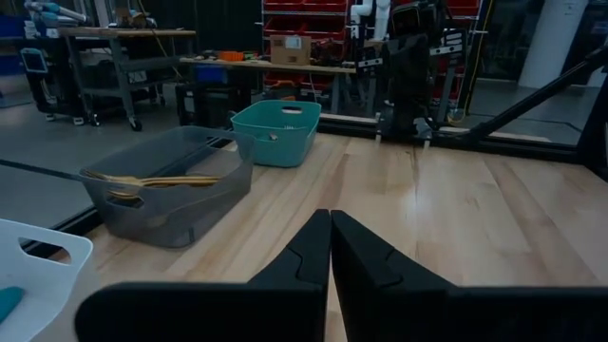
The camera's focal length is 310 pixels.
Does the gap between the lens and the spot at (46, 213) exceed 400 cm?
no

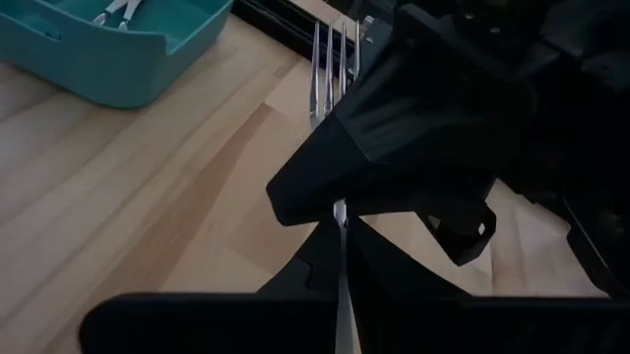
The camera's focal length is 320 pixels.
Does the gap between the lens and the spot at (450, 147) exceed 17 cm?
no

